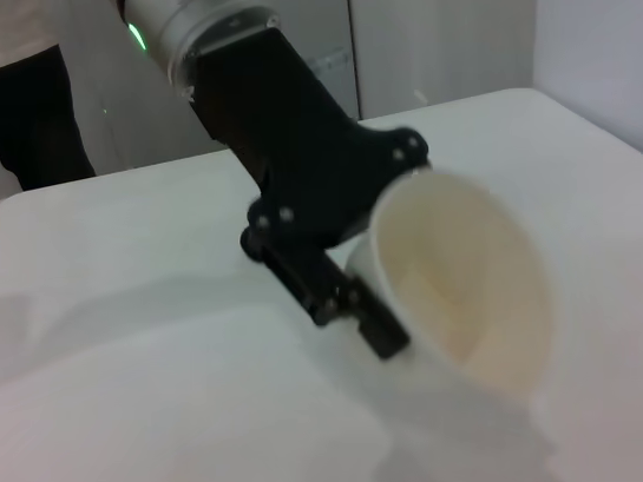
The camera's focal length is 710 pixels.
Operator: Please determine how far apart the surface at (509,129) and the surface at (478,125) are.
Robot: About 3.4 centimeters.
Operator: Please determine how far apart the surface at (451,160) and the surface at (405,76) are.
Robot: About 102.5 centimeters.
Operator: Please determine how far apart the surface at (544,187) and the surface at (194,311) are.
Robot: About 33.3 centimeters.
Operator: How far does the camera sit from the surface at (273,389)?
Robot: About 46.1 centimeters.
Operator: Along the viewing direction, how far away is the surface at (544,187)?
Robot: About 65.1 centimeters.
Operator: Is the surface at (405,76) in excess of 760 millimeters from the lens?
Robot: Yes.
